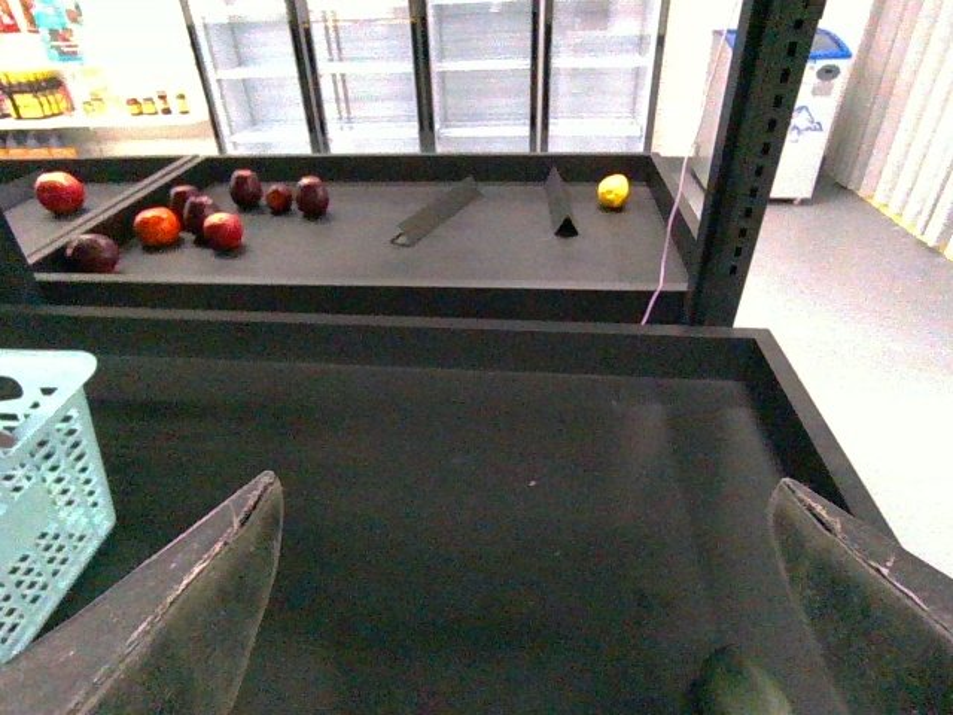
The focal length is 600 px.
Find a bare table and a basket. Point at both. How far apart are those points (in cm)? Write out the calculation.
Bare table: pixel (445, 477), depth ~ 66.6 cm
Basket: pixel (46, 492), depth ~ 50.2 cm
Gap across the image ~ 33.3 cm
Depth gap = 66.6 - 50.2 = 16.4 cm
Distance = sqrt(gap across the image**2 + depth gap**2) = sqrt(33.3**2 + 16.4**2) = 37.1 cm
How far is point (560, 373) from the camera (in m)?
0.817
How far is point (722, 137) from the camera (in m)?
0.680
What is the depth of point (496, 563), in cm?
56.5
